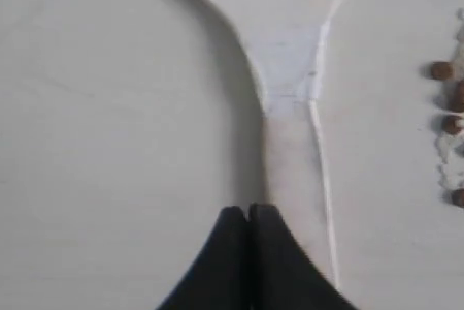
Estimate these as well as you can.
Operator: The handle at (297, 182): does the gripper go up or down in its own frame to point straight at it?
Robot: down
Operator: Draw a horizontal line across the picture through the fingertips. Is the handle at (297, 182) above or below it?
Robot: above
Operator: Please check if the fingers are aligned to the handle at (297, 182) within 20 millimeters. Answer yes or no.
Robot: no
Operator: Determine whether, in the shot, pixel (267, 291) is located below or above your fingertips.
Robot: below
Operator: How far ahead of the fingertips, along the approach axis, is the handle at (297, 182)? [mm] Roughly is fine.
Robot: 74
